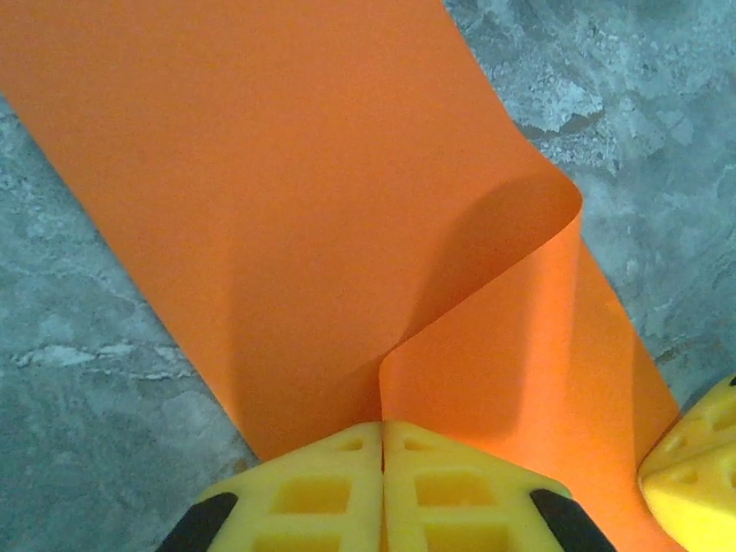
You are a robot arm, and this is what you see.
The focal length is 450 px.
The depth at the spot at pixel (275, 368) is 8.8 centimetres.
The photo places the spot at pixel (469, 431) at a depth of 10.2 centimetres.
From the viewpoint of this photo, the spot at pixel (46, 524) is 7.3 centimetres away.
